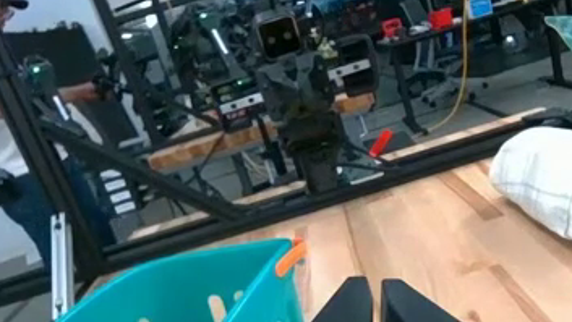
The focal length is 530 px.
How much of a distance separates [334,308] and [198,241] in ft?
2.369

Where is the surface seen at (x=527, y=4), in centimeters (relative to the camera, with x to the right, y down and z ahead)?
(198.9, -129.1, 428.2)

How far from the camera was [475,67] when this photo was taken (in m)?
4.759

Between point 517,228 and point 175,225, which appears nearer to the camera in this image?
point 517,228

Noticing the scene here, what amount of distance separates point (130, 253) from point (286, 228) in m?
0.246

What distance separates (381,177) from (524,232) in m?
0.282

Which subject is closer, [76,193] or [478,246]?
[478,246]

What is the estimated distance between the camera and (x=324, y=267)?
22.77 inches

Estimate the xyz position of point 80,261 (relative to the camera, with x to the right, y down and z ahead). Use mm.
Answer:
(-294, 146, 782)

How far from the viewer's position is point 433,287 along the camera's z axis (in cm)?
46.4

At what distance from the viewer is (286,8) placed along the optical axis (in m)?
0.551

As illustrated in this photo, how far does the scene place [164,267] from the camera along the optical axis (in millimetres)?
478

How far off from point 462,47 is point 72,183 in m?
4.328

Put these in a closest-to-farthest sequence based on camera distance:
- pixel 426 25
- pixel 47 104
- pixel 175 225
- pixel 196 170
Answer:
pixel 47 104 < pixel 175 225 < pixel 196 170 < pixel 426 25

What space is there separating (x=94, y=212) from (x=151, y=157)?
109.7 centimetres

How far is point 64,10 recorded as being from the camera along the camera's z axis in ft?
12.499

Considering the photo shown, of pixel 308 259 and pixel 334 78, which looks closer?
pixel 308 259

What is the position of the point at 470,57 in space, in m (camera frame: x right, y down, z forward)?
(1.677, -0.935, 4.734)

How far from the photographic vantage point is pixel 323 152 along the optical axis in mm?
763

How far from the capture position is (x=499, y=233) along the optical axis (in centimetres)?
51.8

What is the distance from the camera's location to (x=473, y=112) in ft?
14.646

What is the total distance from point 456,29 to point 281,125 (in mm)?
4113

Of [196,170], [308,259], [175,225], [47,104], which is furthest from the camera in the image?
[196,170]
